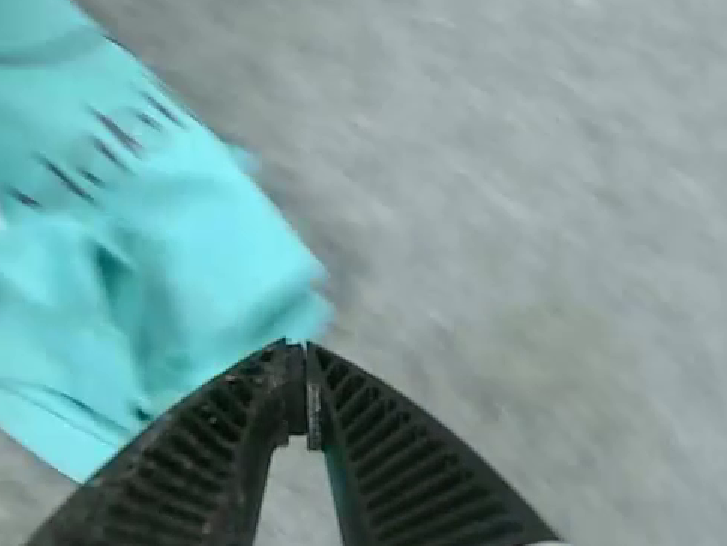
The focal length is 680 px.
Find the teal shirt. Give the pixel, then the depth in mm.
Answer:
[75, 248], 209 mm

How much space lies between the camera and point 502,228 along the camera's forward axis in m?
0.274

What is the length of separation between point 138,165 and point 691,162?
0.759ft

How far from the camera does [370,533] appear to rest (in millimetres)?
87

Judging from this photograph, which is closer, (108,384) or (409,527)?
(409,527)

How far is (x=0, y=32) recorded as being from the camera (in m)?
0.205

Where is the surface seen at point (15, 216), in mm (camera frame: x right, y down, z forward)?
(-107, -17, 207)

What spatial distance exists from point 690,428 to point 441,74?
0.187 metres

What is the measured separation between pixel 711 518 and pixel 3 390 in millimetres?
290

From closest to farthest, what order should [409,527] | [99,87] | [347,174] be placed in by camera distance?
[409,527], [99,87], [347,174]

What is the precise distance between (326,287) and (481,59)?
110 mm

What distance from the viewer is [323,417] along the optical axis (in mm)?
118

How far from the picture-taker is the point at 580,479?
0.286 m

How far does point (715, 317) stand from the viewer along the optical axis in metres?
0.307

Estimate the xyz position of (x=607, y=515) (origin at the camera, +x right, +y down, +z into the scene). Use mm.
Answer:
(102, 101, 290)

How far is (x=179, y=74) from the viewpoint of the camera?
0.236 metres

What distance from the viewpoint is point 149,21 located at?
23.3cm

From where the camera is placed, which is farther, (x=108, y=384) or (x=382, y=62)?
(x=382, y=62)
